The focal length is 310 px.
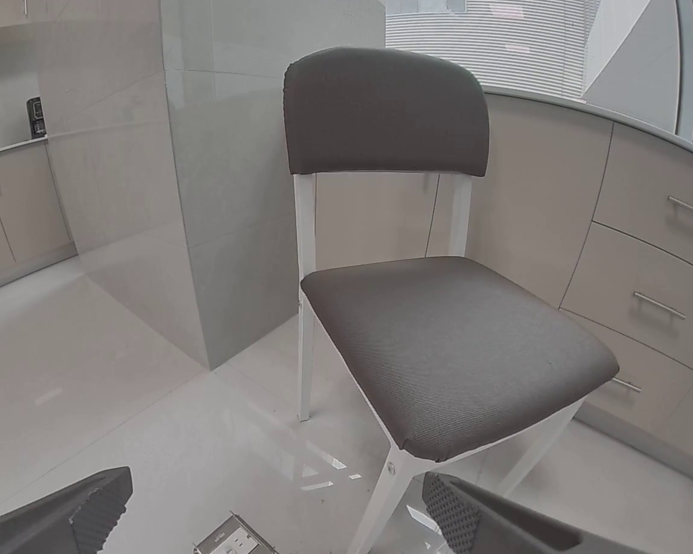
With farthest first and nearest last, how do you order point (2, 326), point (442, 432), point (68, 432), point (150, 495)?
point (2, 326), point (68, 432), point (150, 495), point (442, 432)

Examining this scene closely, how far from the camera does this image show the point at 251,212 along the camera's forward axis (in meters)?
0.835

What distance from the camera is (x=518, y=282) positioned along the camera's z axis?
0.784 metres

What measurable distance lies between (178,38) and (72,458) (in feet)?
3.314

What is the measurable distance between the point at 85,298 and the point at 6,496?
1.035 metres

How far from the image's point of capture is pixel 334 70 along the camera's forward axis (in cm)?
42.9

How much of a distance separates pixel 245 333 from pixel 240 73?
75.1cm

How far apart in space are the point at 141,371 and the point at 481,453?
1014 millimetres

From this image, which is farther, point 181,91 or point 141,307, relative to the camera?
point 141,307

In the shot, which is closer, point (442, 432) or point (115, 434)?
point (442, 432)

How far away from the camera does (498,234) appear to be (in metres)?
0.778

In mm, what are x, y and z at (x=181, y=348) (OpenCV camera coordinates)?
(-539, 232, 915)

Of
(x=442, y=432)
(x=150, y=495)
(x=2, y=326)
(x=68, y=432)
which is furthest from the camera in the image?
(x=2, y=326)

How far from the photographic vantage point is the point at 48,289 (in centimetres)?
120.0

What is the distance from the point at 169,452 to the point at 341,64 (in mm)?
859

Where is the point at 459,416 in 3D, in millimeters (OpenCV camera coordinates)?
(109, 123, 269)

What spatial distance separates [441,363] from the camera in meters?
0.332

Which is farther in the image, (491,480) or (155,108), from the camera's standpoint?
(491,480)

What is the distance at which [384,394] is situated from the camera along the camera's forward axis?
296mm

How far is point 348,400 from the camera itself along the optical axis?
2.747 ft

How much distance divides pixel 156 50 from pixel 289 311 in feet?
2.967

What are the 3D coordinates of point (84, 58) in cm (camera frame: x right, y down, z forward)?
(-72.6, -70.9, 63.7)

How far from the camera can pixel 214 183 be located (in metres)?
0.698
